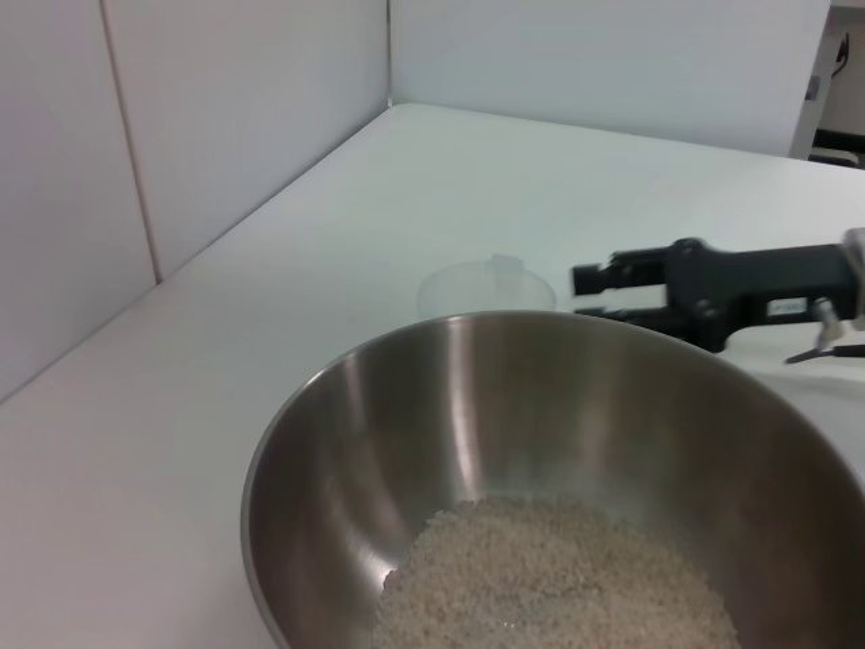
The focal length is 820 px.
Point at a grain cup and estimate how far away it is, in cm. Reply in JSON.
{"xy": [487, 288], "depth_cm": 57.0}
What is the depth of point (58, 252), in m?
0.479
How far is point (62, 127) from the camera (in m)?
0.457
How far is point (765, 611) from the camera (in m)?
0.324
